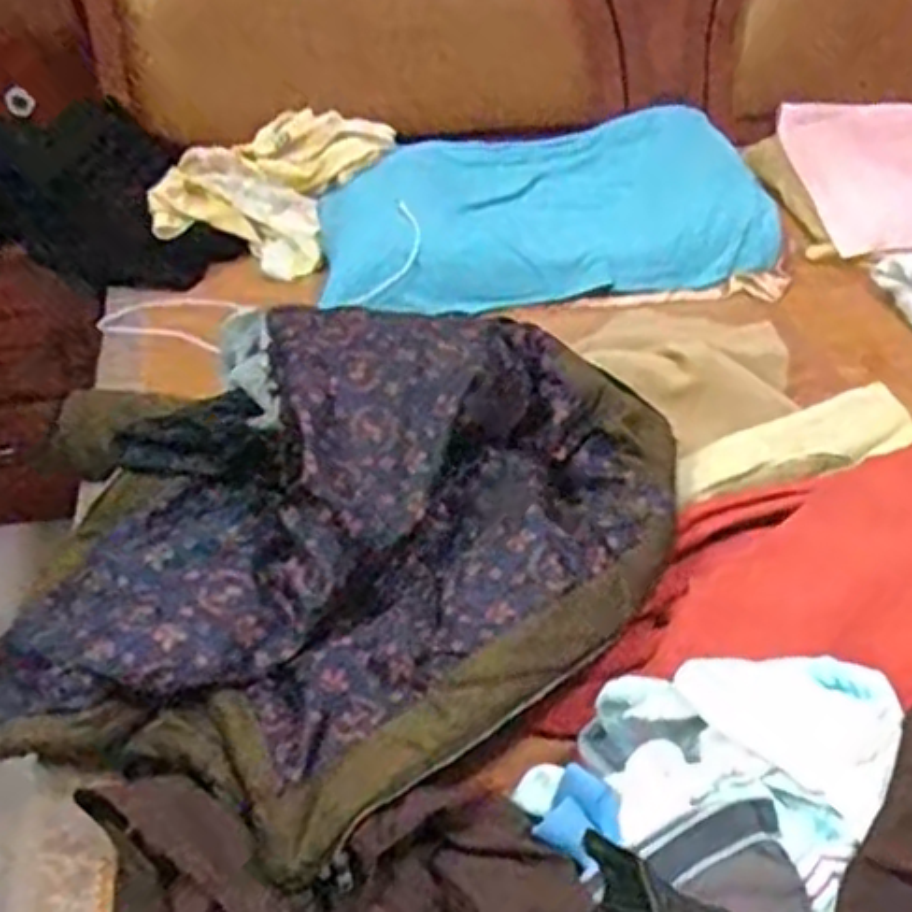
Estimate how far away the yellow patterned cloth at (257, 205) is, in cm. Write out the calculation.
Edge pixels: (152, 230), (396, 133)
True size: about 39.6 cm
Size in pixels = sqrt((396 - 152)^2 + (230 - 133)^2) = 263 px
Focal length: about 1080 px
Depth = focal length * true size / size in pixels = 1080 * 39.6 / 263 = 162.6 cm
